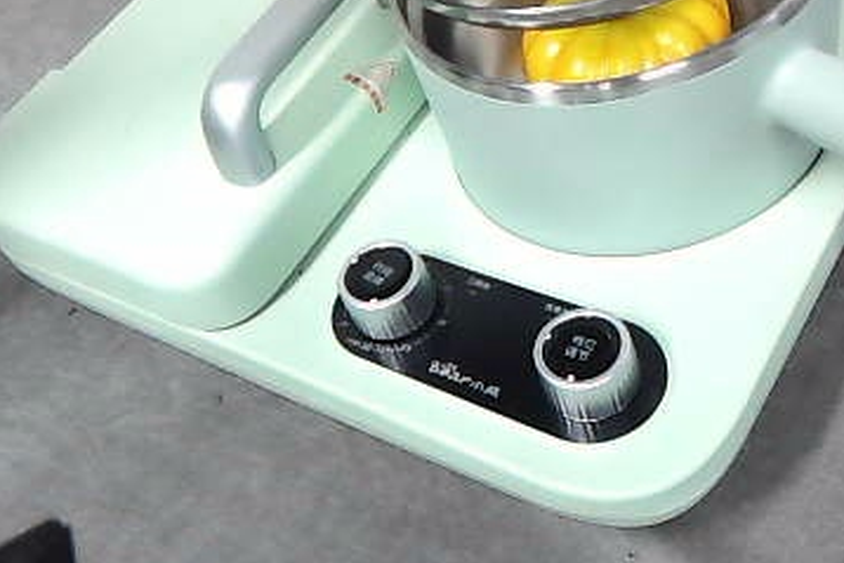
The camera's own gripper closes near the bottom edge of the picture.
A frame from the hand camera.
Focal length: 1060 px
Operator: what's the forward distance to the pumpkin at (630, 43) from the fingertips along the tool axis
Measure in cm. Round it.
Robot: 25 centimetres or so.
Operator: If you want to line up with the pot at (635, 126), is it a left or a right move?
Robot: right
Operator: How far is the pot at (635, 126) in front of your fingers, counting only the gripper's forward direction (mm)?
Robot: Around 230 millimetres forward.
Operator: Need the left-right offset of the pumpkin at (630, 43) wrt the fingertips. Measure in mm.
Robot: Approximately 54 millimetres right.
